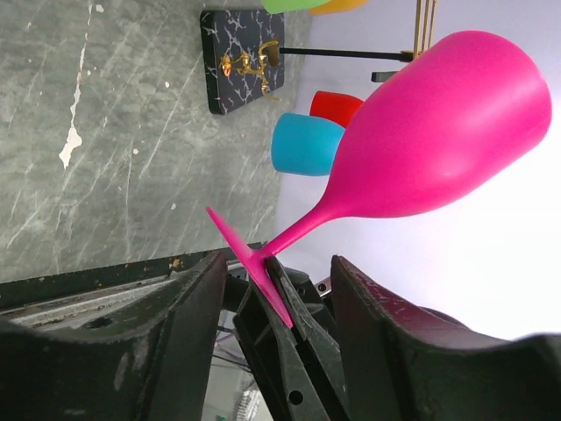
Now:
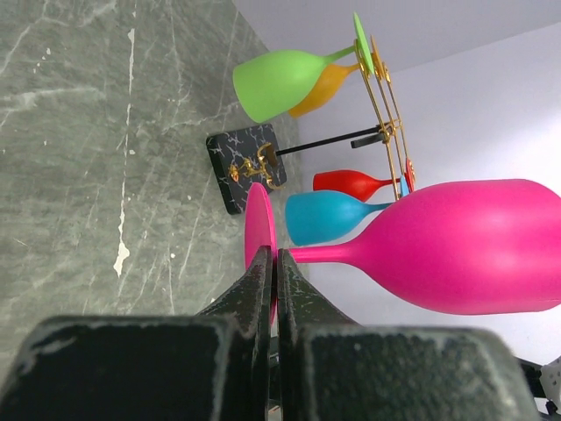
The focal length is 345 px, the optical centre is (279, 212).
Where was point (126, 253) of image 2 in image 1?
[77, 142]
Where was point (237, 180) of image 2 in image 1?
[228, 74]
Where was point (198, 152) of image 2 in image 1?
[188, 27]
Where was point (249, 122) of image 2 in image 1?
[258, 4]
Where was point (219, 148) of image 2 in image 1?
[215, 29]
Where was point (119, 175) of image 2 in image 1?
[78, 38]
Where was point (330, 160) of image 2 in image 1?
[335, 72]
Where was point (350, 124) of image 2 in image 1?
[370, 36]
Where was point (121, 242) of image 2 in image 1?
[72, 127]
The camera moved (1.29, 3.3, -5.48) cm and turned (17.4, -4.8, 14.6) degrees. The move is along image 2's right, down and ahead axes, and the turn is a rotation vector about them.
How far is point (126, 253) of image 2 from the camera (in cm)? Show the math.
In image 1: (77, 142)
Lens distortion: small
Corrected for the turn = (77, 142) rotated by (-17.4, 4.8, -14.6) degrees = (115, 295)
Disparity in y = 295 - 253 = 42 px
Pixels from centre = 295 - 212 = 83 px
Depth = (focal length · move down - pixels from centre · move ahead) / disparity = (345 · 3.3 - 83 · (-5.48)) / 42 = (1138.5 - (-454.84)) / 42 = 1593.34 / 42 = 37.9 cm
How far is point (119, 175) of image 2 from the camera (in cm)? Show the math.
In image 1: (78, 38)
Lens distortion: small
Corrected for the turn = (78, 38) rotated by (-17.4, 4.8, -14.6) degrees = (108, 203)
Disparity in y = 203 - 175 = 28 px
Pixels from centre = 203 - 212 = -9 px
Depth = (focal length · move down - pixels from centre · move ahead) / disparity = (345 · 3.3 - (-9) · (-5.48)) / 28 = (1138.5 - 49.32) / 28 = 1089.18 / 28 = 38.9 cm
